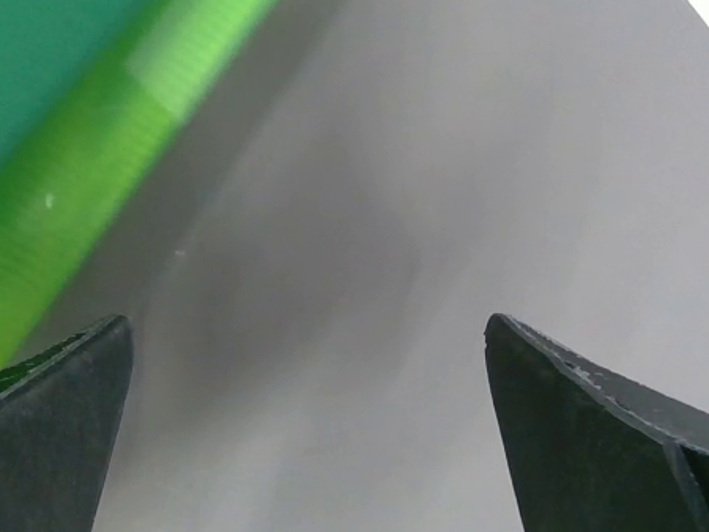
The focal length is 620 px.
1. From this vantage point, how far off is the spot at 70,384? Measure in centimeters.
About 11.0 centimeters
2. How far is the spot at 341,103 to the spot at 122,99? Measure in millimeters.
About 56 millimeters
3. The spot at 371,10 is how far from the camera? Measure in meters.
About 0.163 meters
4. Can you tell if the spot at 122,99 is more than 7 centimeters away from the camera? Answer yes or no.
Yes
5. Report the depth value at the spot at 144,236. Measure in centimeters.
About 14.9 centimeters
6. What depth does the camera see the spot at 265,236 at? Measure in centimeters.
About 16.2 centimeters
